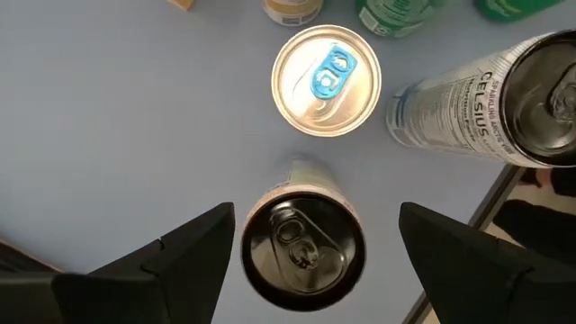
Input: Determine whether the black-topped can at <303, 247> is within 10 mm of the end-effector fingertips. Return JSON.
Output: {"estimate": false}
